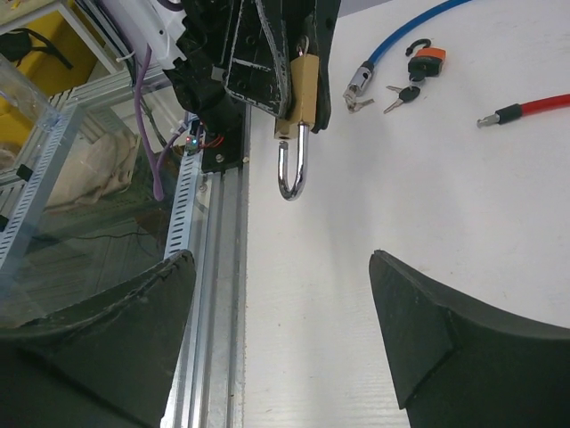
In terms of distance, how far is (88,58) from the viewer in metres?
2.758

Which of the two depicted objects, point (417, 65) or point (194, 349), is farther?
point (417, 65)

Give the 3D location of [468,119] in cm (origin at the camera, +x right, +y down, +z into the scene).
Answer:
(23.9, -12.7, 45.0)

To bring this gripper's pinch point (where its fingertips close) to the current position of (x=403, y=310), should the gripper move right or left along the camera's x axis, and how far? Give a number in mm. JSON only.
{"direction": "right", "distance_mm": 38}

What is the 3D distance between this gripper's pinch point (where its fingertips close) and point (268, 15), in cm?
15.5

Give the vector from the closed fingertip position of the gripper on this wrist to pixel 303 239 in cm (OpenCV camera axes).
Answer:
(2.2, 1.1, 28.0)

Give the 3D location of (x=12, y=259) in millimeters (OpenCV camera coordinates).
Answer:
(-488, 77, 610)

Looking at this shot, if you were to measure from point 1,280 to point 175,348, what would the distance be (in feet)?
2.129

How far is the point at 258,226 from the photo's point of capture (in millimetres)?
461

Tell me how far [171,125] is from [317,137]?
0.383m

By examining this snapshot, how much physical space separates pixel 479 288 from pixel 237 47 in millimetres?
307

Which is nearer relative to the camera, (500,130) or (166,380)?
(166,380)

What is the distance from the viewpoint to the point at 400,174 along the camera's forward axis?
437 millimetres

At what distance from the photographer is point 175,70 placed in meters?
0.470

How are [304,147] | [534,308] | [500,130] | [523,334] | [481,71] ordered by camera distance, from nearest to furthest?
[523,334] < [304,147] < [534,308] < [500,130] < [481,71]

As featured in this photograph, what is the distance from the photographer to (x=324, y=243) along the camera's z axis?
41.7cm

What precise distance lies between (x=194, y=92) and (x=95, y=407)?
1.584 feet

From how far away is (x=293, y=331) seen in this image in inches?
14.63

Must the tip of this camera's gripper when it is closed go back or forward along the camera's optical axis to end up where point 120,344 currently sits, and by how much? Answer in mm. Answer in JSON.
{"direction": "back", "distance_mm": 68}

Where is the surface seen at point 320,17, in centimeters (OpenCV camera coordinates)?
(2.3, -13.3, 22.9)

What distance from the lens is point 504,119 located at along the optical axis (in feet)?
1.385

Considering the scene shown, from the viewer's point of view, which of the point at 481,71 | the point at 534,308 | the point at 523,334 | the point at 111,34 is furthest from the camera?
the point at 111,34

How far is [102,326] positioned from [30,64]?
2981mm

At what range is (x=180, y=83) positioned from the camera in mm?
486

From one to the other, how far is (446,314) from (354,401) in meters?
0.281

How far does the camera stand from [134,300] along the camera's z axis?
0.090 metres
